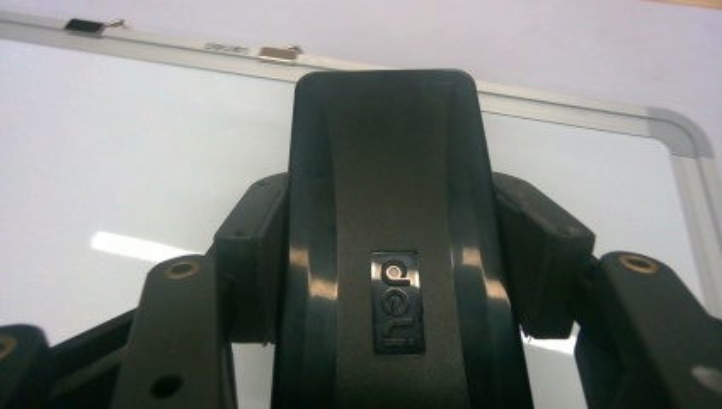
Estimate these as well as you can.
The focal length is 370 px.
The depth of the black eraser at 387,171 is 8.0 centimeters.
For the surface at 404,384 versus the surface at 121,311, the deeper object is the surface at 121,311.
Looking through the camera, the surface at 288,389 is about 6.5 centimeters away.
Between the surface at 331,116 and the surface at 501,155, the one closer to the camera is the surface at 331,116.
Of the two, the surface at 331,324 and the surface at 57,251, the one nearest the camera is the surface at 331,324.
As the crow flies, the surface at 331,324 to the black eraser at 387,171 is 3.4 centimeters.
